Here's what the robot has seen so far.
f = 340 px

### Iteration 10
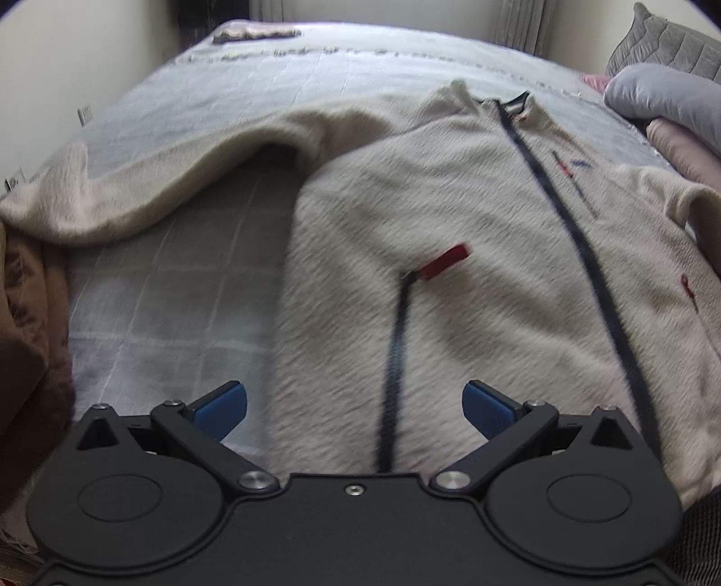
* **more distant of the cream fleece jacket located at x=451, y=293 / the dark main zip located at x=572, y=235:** The dark main zip.

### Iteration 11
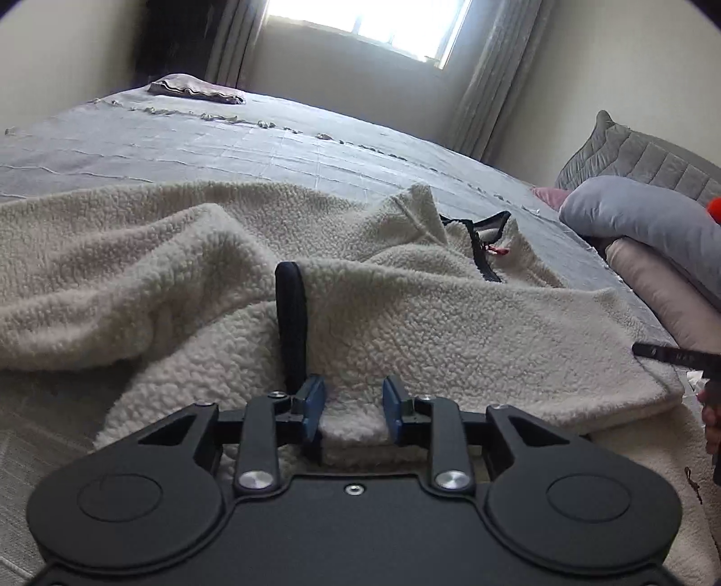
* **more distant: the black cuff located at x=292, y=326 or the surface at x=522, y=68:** The surface at x=522, y=68.
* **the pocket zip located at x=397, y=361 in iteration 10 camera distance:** 0.195m.

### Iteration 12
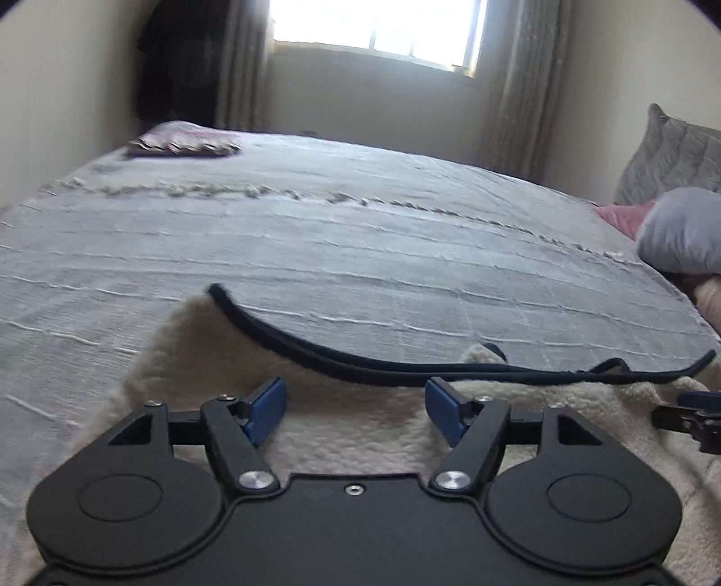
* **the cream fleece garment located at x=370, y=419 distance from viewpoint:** 0.160m.
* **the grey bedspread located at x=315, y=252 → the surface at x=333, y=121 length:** 1.822m.

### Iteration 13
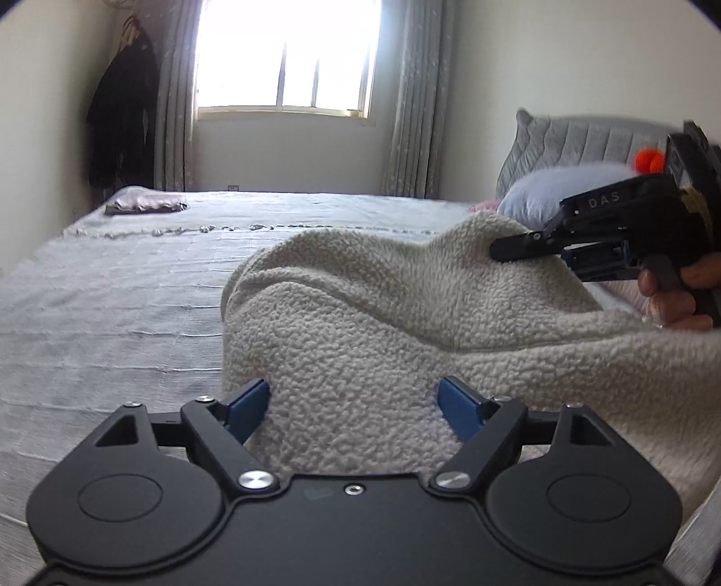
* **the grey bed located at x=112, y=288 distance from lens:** 0.439m.
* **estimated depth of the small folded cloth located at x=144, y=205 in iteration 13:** 0.927m.
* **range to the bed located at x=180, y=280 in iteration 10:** 0.230m.
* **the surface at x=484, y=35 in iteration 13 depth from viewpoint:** 1.676m.
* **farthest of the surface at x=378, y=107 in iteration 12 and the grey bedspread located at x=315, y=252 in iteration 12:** The surface at x=378, y=107 in iteration 12.
